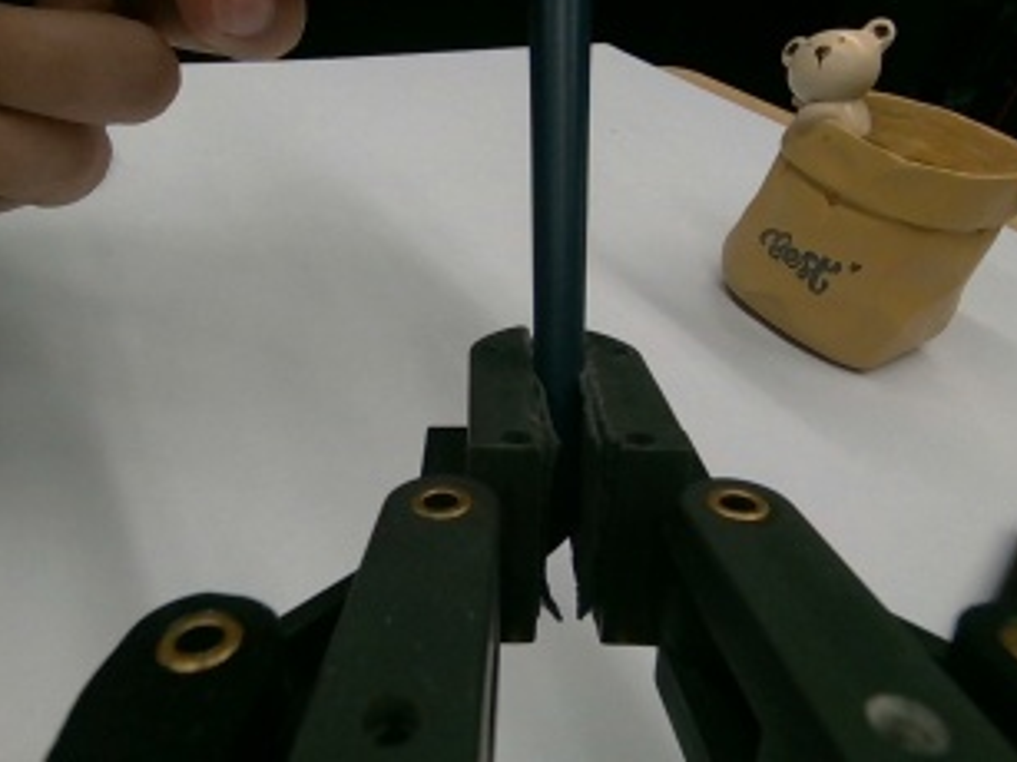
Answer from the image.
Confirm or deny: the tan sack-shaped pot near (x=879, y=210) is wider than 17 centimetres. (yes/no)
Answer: No
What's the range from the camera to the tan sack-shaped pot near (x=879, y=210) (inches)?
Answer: 8.9 inches
